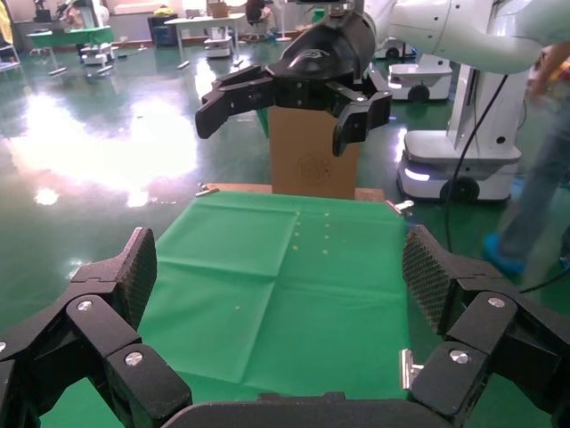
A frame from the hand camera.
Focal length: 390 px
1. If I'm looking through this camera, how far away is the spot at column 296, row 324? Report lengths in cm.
About 72.2 centimetres
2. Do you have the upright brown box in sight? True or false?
True
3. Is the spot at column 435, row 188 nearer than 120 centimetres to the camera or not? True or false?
False
